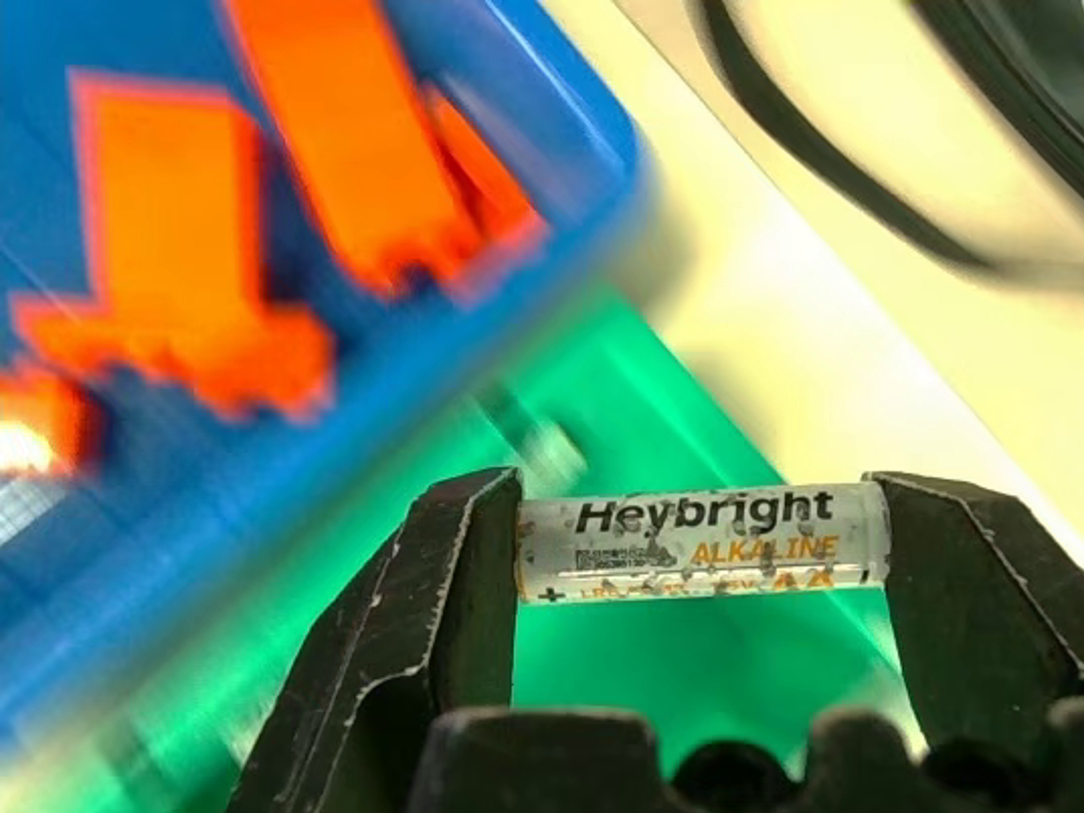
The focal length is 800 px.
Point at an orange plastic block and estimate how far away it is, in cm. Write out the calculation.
Position in the image: (326, 61)
Endpoints: (291, 160), (421, 105)
Size in the image = sqrt((421 - 291)**2 + (160 - 105)**2) = 141 px
Real size ~ 3.2 cm
Depth = focal length * real size / size in the image = 800 * 3.2 / 141 = 18.2 cm
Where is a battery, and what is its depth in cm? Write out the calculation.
Position in the image: (789, 536)
Endpoints: (518, 553), (888, 533)
Size in the image = sqrt((888 - 518)**2 + (553 - 533)**2) = 371 px
Real size ~ 4.7 cm
Depth = focal length * real size / size in the image = 800 * 4.7 / 371 = 10.1 cm
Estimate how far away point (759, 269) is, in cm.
23.3
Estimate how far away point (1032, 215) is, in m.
0.264
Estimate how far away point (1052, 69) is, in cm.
24.1
